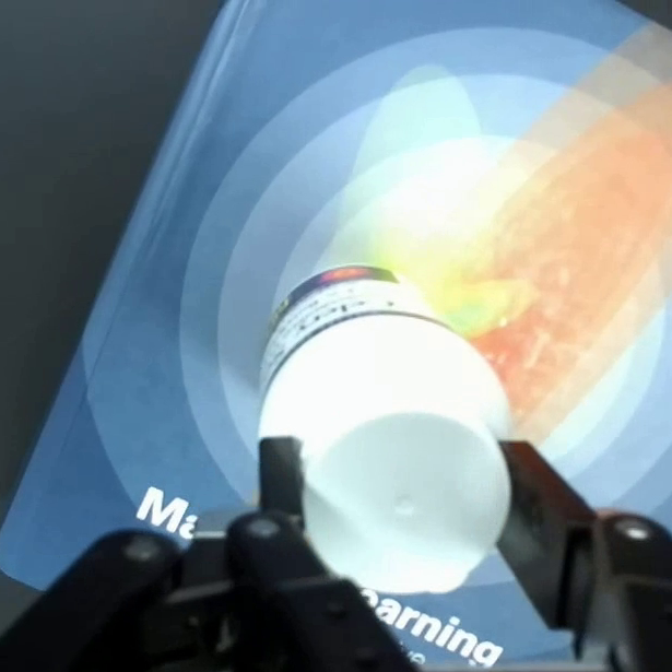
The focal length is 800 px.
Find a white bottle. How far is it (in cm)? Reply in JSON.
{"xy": [382, 367], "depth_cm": 16.1}
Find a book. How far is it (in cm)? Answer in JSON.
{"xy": [121, 437], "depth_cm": 25.6}
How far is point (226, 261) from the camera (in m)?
0.24
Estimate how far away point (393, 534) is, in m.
0.16
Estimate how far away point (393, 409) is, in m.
0.15
